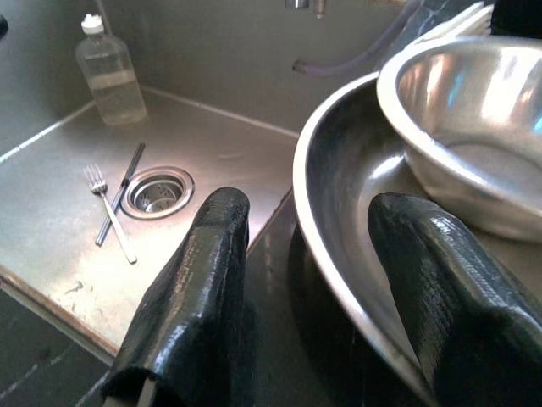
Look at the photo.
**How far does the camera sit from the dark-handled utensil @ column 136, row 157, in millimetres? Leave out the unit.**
528

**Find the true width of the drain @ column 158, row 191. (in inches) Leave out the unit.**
3.9

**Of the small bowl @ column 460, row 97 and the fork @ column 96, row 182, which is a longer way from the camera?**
fork

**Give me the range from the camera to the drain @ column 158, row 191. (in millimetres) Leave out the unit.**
486

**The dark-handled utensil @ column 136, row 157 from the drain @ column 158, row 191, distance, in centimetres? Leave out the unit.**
8.4

